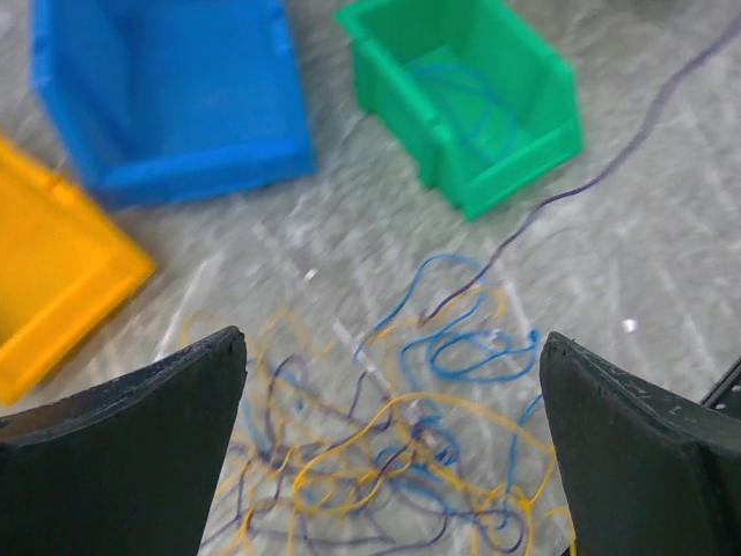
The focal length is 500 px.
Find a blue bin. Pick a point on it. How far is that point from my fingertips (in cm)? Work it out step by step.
Where the fingertips would meet: pixel (392, 340), depth ≈ 14.9 cm
Blue bin: pixel (167, 74), depth ≈ 43.2 cm
Ahead = object depth − fingertip depth = 43.2 − 14.9 = 28.3 cm
Right of the fingertips ≈ -20.8 cm
Down from the fingertips ≈ -19.7 cm
Distance = √(ahead² + right² + down²) = √(28.3² + (-20.8)² + (-19.7)²) = 40.3 cm
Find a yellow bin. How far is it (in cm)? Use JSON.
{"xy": [34, 266], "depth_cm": 35.8}
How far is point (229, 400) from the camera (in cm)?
13.5
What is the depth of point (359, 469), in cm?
32.5
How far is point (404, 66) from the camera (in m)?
0.456
